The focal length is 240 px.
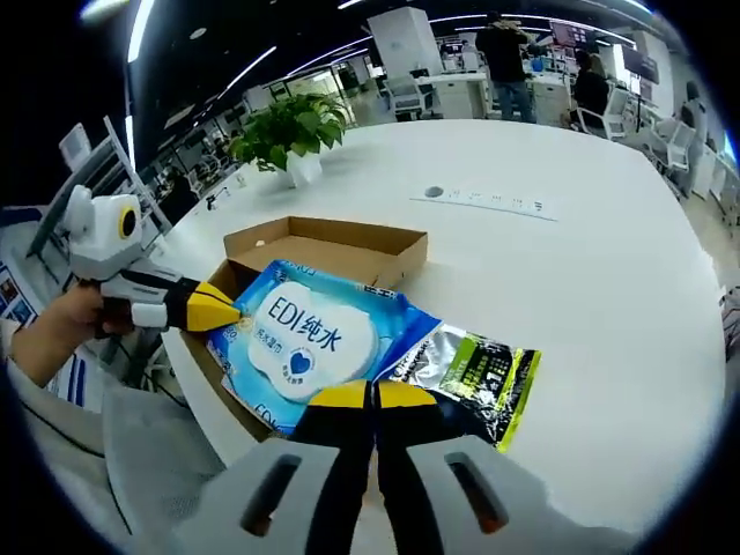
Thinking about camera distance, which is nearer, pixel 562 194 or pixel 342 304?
pixel 342 304

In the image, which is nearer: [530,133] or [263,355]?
[263,355]

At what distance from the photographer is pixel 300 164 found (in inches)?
26.41

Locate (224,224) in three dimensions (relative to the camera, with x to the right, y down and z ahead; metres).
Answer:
(-0.531, -0.177, 0.762)

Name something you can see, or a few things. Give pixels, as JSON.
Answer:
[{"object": "worktop", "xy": [600, 301]}]

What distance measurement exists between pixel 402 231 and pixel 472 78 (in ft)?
10.21

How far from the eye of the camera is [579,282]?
0.23 meters

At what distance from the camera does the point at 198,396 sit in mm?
301

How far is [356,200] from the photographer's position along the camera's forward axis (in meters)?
0.54

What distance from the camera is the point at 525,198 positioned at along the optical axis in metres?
0.37

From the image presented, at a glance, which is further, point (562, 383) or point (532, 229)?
point (532, 229)

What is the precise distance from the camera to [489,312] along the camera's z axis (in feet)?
0.86

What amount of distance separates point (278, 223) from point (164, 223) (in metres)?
1.99

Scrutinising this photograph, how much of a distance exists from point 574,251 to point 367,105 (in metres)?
5.63

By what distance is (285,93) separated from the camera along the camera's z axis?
475.8cm

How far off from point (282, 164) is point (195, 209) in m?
1.12

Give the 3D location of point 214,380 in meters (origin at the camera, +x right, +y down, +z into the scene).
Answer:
(-0.185, 0.128, 0.225)

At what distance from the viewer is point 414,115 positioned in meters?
2.91
